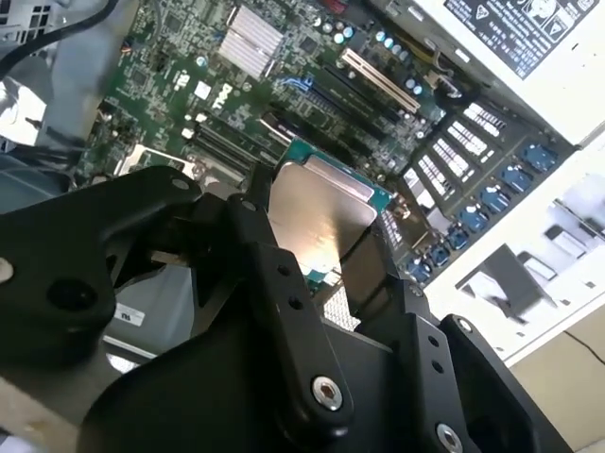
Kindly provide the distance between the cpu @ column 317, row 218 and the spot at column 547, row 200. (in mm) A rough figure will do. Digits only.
183
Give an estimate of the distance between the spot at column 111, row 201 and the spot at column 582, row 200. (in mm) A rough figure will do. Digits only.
512
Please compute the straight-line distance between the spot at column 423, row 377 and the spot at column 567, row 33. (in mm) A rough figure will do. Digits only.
209
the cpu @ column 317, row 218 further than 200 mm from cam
no
